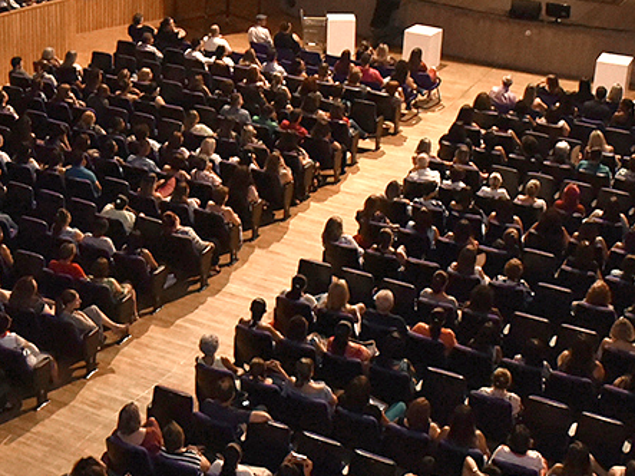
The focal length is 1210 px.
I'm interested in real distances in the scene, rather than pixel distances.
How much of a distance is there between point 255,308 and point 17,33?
993 centimetres

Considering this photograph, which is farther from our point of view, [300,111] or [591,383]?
[300,111]

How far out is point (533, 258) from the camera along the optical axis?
10.8m

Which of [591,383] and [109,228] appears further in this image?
[109,228]

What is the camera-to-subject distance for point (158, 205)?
1178 centimetres

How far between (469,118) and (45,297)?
621cm

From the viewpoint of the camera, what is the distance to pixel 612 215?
11742 millimetres

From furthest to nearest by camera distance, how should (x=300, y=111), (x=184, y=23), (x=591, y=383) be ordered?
(x=184, y=23) → (x=300, y=111) → (x=591, y=383)

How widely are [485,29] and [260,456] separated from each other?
12564 millimetres

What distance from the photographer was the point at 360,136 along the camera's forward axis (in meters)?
15.7

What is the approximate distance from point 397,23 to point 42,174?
9407 mm

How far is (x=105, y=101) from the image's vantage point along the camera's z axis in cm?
1459

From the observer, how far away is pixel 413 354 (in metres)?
9.46

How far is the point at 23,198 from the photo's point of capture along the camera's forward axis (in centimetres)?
1200

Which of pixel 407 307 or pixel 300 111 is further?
pixel 300 111

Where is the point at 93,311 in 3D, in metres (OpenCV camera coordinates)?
(-1.88, 0.62, 10.02)

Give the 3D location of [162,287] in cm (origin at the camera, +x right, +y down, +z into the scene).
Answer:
(-145, 46, 1124)

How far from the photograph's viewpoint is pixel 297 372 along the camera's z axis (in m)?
9.02

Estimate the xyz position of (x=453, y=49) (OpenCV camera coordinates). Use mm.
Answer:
(2186, -3082, 19874)

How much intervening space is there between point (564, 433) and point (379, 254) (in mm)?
2606

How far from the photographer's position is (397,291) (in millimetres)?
10111

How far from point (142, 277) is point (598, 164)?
5.29 meters

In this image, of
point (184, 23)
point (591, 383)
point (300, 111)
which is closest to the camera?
point (591, 383)
